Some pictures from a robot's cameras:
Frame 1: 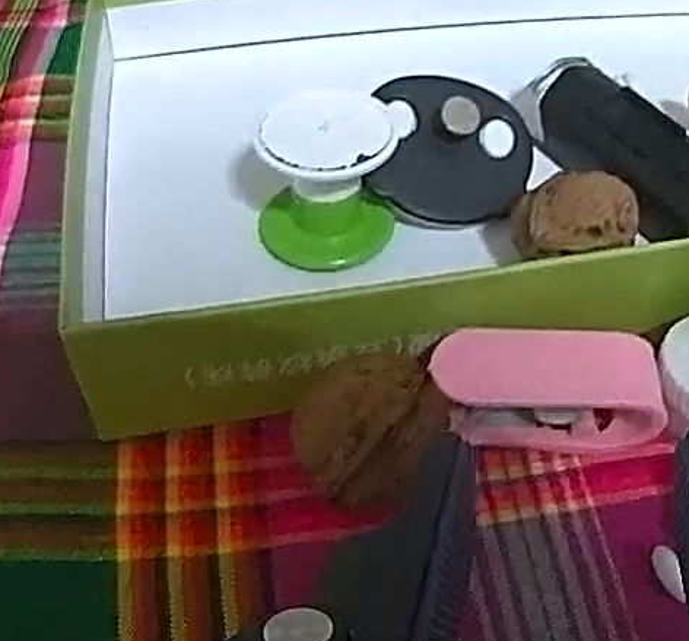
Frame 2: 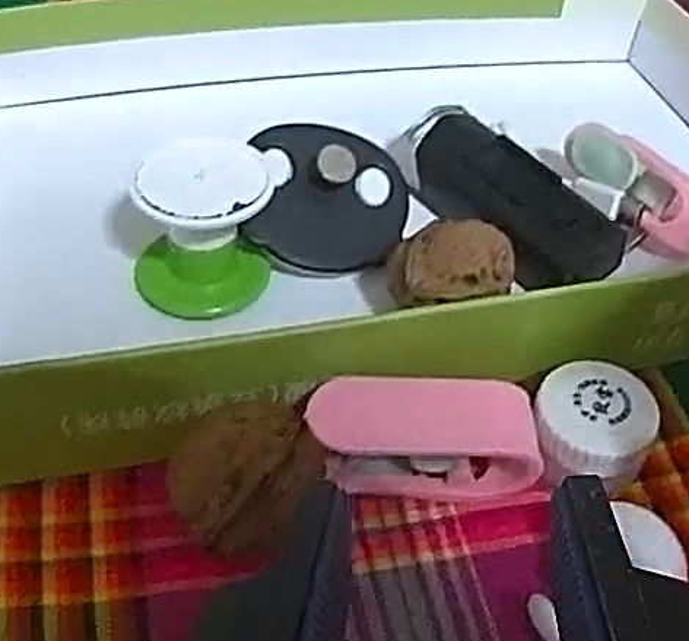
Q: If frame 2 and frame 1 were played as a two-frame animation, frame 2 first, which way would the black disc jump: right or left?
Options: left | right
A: right
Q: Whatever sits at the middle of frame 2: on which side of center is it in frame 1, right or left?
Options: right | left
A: right
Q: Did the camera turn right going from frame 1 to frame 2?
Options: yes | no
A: yes
